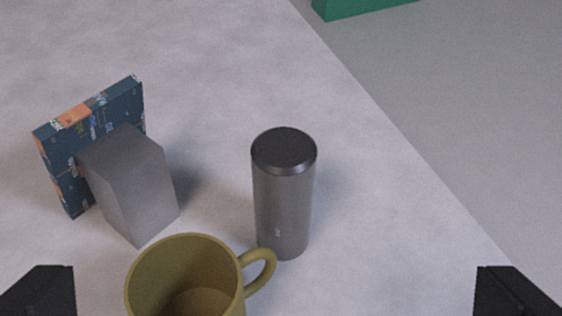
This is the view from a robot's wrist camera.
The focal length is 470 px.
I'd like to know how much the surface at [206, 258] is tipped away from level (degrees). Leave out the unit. 90
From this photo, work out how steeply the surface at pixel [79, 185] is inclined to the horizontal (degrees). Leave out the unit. 76
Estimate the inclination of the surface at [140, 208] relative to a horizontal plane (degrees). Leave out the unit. 90
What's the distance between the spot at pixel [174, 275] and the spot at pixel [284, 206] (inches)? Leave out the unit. 4.4
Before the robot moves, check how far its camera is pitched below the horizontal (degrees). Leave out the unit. 48
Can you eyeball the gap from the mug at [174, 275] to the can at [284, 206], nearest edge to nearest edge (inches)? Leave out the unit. 0.9
